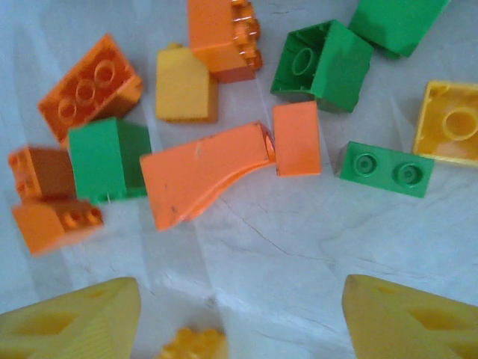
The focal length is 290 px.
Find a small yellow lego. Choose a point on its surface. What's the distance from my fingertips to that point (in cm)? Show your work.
Where the fingertips would meet: at (240, 291), depth ≈ 9.3 cm
Small yellow lego: at (447, 130), depth ≈ 12.1 cm
Ahead = object depth - fingertip depth = 12.1 - 9.3 = 2.8 cm
Right of the fingertips ≈ 8.7 cm
Down from the fingertips ≈ -5.6 cm
Straight-line distance = sqrt(ahead^2 + right^2 + down^2) = sqrt(2.8^2 + 8.7^2 + (-5.6)^2) = 10.7 cm
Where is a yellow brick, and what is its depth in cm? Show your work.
Position in the image: (187, 87)
Opposite edges: (187, 48), (187, 121)
Apparent span = 121 - 48 = 73 px
Real span ≈ 3.9 cm
Distance = focal length * real span / apparent span = 290 * 3.9 / 73 = 15.5 cm
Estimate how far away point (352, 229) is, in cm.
15.2
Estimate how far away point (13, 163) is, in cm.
17.1
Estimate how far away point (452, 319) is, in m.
0.07
